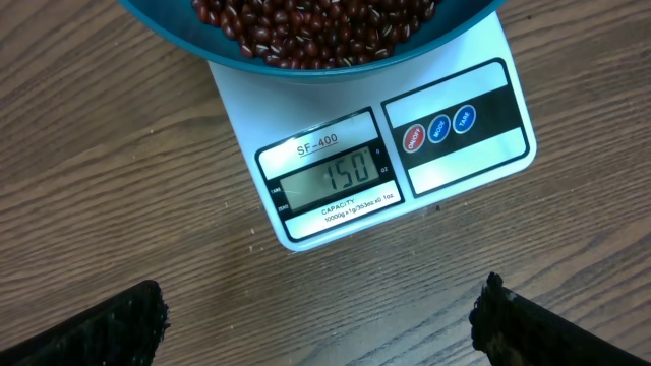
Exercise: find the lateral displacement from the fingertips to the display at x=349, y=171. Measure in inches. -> 0.5 in right
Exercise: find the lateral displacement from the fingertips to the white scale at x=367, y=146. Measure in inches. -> 0.9 in right
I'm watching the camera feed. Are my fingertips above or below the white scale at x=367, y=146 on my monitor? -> below
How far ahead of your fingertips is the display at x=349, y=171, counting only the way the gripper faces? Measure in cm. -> around 9.5 cm
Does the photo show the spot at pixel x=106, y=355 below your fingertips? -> yes
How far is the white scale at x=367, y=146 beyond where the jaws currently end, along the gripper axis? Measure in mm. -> around 99 mm
